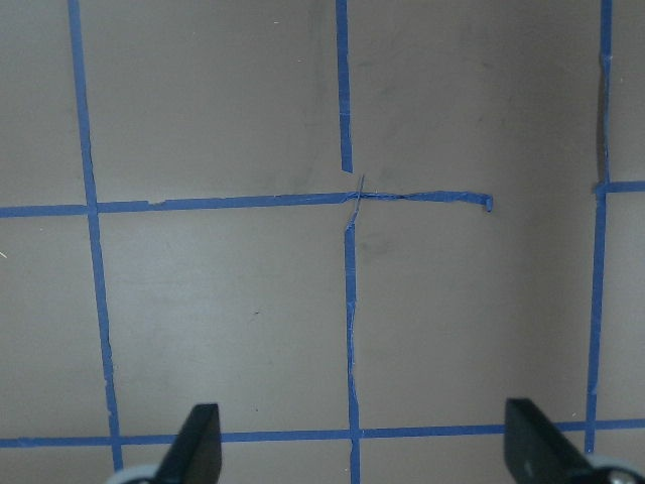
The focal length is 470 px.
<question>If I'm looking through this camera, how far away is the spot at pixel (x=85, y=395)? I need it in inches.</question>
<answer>18.6 inches</answer>
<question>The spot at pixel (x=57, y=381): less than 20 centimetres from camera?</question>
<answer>no</answer>
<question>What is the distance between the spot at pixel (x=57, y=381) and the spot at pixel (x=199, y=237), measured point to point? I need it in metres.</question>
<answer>0.209 metres</answer>
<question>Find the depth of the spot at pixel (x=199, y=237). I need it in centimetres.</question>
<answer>44.8 centimetres</answer>
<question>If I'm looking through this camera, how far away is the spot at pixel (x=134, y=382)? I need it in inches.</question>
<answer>18.5 inches</answer>
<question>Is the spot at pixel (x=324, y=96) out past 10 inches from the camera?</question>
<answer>yes</answer>
